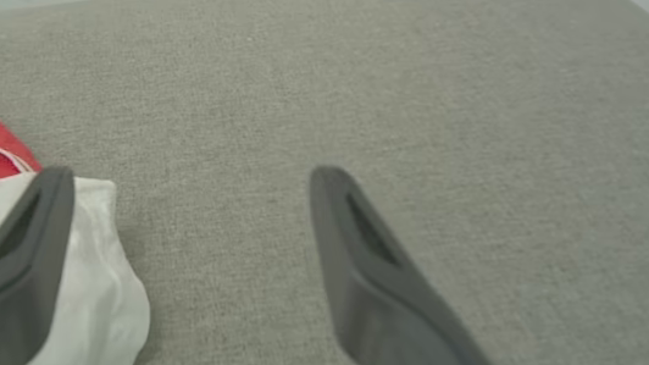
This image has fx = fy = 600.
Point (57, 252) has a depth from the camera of 87 mm.
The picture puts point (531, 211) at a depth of 270 mm.
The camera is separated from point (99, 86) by 319 mm.
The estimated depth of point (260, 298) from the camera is 227 mm.
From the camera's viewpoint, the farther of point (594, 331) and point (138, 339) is point (594, 331).
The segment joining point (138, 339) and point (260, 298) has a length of 49 mm.
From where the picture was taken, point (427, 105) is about 318 mm away.
